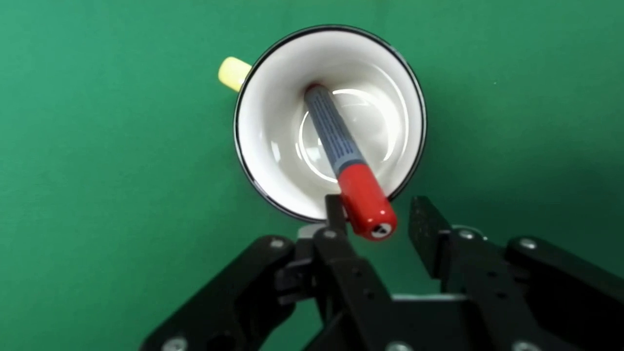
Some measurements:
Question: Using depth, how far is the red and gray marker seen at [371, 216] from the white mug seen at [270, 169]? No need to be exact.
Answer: 7 cm

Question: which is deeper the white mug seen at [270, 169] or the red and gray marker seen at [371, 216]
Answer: the white mug

